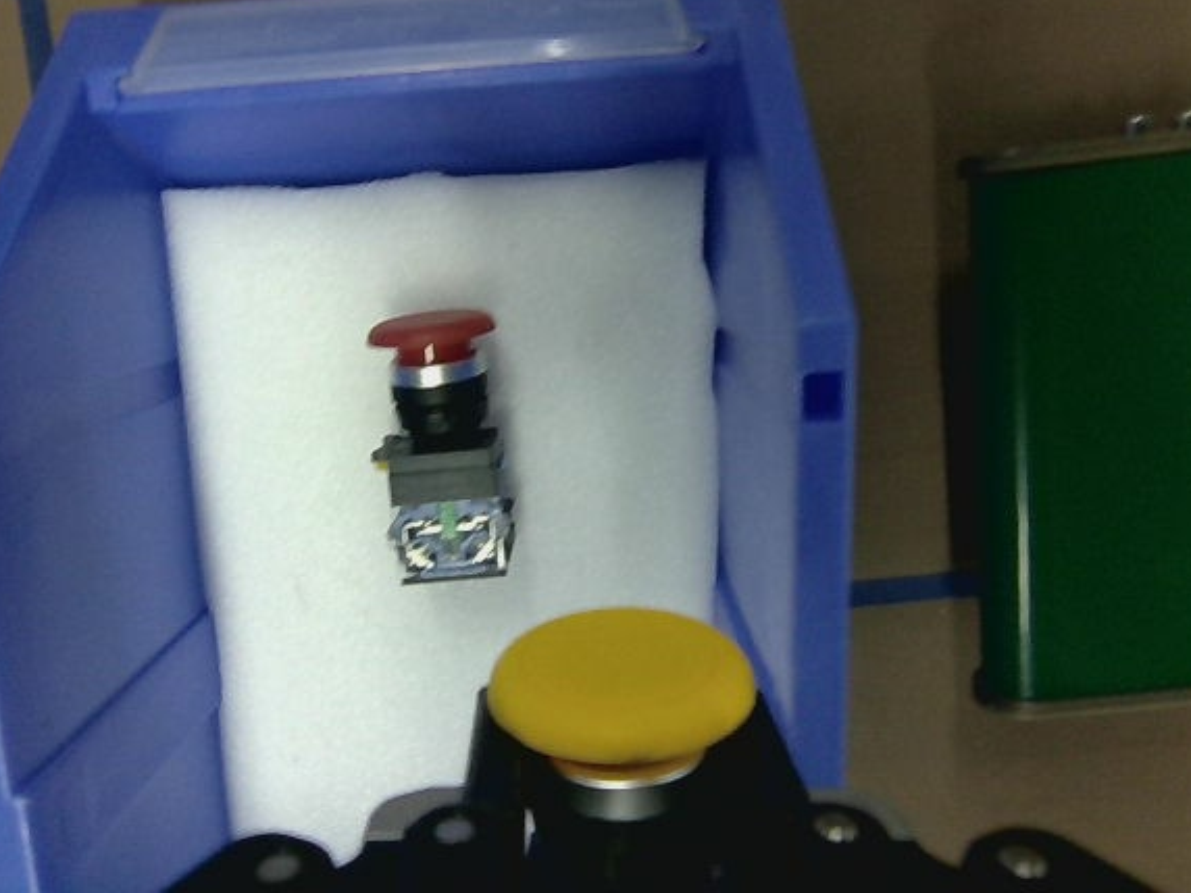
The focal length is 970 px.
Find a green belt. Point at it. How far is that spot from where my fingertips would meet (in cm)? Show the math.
Where the fingertips would meet: at (634, 743), depth ≈ 16.0 cm
Green belt: at (1096, 415), depth ≈ 27.6 cm
Ahead = object depth - fingertip depth = 27.6 - 16.0 = 11.6 cm
Right of the fingertips ≈ 14.1 cm
Down from the fingertips ≈ -5.2 cm
Distance = √(ahead² + right² + down²) = √(11.6² + 14.1² + (-5.2)²) = 19.0 cm
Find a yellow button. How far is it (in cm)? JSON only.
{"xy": [623, 683], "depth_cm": 13.7}
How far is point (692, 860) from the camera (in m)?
0.11
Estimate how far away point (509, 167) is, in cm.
30.2
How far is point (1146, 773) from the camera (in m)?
0.36
